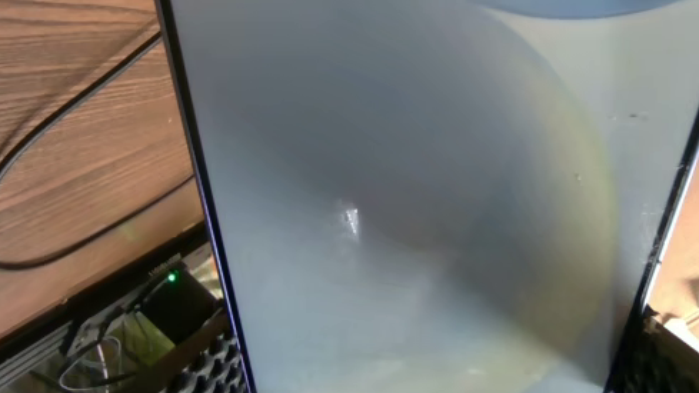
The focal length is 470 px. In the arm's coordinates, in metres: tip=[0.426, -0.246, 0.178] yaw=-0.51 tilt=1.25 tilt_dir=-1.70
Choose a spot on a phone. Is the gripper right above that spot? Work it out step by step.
Phone: at (446, 73)
Spot straight below the gripper: (407, 339)
Offset right in the picture ≈ 0.039 m
Offset up in the picture ≈ 0.031 m
Picture right, in the arm's axes = (cos(yaw), sin(yaw)) = (cos(-0.51), sin(-0.51)) = (0.873, -0.488)
Picture up, in the arm's axes = (-sin(yaw), cos(yaw)) = (0.488, 0.873)
Move = offset right * picture right + offset up * picture up = 0.039 * (0.873, -0.488) + 0.031 * (0.488, 0.873) = (0.049, 0.008) m
Target = tip + move = (0.426, -0.246) + (0.049, 0.008) = (0.475, -0.238) m
Distance to move = sqrt(0.049^2 + 0.008^2) = 0.050 m
Lined up (within 0.02 m)? 0.050 >= 0.02, so no
